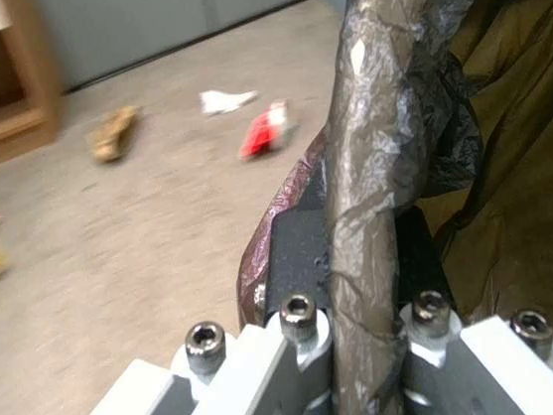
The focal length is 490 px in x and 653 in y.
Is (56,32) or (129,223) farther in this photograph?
(56,32)

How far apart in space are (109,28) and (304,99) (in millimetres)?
736

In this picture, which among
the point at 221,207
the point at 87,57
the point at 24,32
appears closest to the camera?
the point at 221,207

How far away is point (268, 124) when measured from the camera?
3.479 ft

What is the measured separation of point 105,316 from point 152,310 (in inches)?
3.09

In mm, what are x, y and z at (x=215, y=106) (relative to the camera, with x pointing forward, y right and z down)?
(1217, -152, -191)

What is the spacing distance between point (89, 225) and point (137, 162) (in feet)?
0.59

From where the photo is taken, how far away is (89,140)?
123.3cm

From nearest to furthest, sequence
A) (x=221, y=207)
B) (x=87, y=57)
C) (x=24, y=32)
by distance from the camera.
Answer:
(x=221, y=207), (x=24, y=32), (x=87, y=57)

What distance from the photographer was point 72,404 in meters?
0.69

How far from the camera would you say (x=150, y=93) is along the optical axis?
4.469 ft

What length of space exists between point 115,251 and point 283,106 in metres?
0.45

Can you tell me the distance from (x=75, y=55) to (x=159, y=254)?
86.9 cm

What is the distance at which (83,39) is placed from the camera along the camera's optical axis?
1.50 metres

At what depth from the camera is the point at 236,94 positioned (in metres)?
1.23

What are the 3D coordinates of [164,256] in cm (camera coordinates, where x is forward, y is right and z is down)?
(86.9, -19.7, 6.4)

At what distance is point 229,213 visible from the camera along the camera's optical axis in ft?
2.99

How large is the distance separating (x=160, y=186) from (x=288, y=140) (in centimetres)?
27.9

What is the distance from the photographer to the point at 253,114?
3.773 feet

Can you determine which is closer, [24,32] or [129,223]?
[129,223]

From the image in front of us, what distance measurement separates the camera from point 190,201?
969 millimetres

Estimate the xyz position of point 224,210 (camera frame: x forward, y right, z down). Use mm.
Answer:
(927, -97, 4)

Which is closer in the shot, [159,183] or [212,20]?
[159,183]
